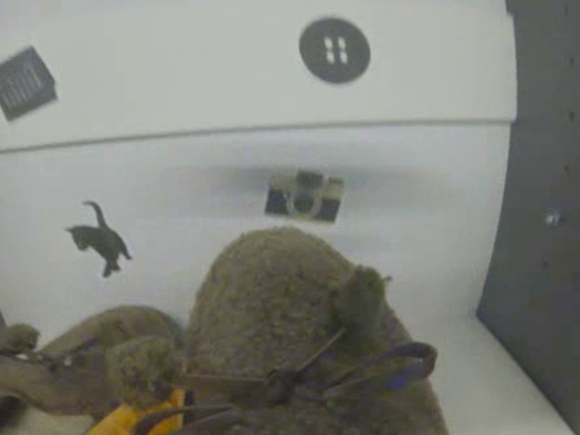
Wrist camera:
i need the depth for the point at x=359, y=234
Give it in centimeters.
25.1 cm

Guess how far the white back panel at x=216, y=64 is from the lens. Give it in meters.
0.208 m

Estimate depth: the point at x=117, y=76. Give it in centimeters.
20.2 cm

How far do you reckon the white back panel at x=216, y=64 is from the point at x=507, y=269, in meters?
0.228 m

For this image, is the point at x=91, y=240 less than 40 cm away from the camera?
yes

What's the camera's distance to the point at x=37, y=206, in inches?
8.6 in

